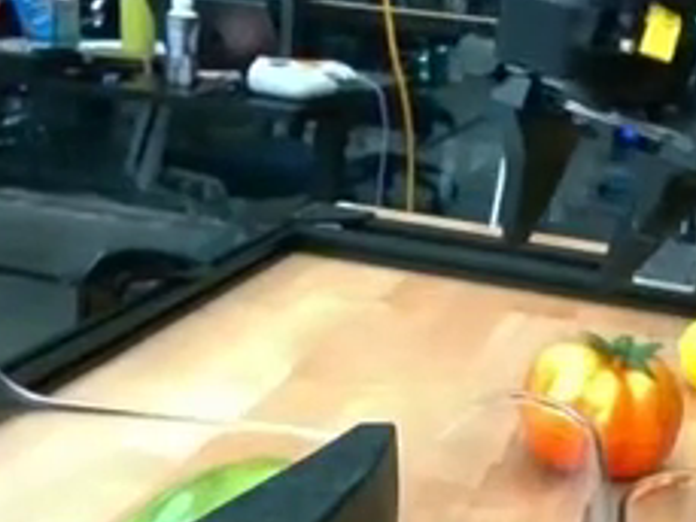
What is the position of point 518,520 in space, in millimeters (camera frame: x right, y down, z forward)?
(78, 119, 440)

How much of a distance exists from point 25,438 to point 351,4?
9.285ft

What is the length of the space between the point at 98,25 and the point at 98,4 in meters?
0.05

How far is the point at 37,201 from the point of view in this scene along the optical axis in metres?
4.07

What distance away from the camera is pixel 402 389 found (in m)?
0.57

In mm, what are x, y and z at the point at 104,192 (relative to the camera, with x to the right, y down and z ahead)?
(-879, -251, 3930)

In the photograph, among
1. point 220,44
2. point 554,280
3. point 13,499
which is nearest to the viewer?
point 13,499

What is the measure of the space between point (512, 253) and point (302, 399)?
1.014 feet

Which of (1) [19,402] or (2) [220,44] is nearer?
(1) [19,402]

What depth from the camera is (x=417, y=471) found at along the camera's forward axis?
48.4cm

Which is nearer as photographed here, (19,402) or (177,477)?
(177,477)

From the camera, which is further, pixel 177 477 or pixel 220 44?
pixel 220 44

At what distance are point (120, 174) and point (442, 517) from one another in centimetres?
354.1

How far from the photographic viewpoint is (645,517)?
0.44 metres

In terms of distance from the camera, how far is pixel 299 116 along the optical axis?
7.629 ft

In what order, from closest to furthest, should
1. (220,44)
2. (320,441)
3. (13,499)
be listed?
(13,499)
(320,441)
(220,44)

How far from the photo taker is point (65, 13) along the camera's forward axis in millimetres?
2535

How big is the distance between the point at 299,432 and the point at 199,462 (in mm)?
56

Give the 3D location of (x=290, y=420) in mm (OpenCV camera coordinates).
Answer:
(-28, 84, 532)

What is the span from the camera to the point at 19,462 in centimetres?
48.6

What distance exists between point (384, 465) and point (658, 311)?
0.66m

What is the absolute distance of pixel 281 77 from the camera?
2.32 meters

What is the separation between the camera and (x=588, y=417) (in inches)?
18.02
